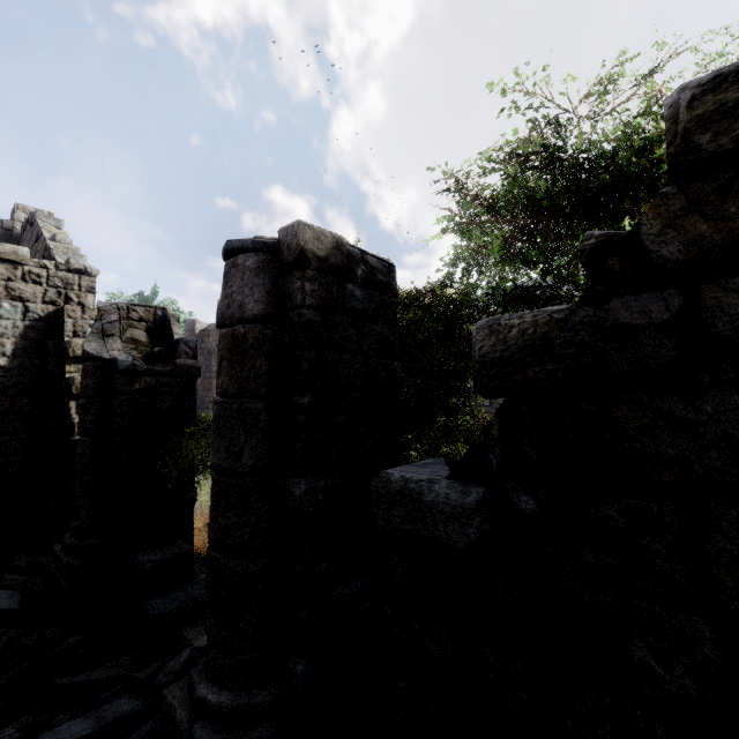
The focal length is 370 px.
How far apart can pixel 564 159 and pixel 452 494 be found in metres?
3.11

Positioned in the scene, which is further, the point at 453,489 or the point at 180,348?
the point at 180,348

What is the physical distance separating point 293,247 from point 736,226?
103 inches

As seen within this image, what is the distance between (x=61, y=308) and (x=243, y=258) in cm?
969

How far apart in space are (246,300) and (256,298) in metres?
0.09

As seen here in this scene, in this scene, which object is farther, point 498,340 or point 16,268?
point 16,268

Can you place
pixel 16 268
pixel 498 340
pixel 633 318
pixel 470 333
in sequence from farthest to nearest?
pixel 16 268 → pixel 470 333 → pixel 498 340 → pixel 633 318

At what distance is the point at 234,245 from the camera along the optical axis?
3.14 meters

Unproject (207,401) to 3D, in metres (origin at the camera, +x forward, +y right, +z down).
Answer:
(28.94, -12.71, 2.49)

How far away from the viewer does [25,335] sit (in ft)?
30.6

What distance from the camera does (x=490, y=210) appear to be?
449cm

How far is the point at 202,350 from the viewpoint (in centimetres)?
2941

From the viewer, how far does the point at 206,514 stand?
43.2 ft

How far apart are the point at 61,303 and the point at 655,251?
41.5 feet

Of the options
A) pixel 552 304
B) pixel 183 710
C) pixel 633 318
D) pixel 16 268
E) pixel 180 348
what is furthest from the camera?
pixel 16 268

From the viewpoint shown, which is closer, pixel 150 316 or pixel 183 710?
pixel 183 710

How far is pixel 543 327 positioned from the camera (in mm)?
1976

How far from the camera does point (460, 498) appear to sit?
219 cm

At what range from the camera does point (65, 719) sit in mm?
3496

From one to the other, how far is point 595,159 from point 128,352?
739 centimetres

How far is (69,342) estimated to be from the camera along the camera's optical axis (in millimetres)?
9148

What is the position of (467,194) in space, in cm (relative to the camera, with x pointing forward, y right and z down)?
(450, 119, -213)

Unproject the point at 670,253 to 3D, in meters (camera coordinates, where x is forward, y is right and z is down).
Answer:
(1.67, 1.36, -0.52)
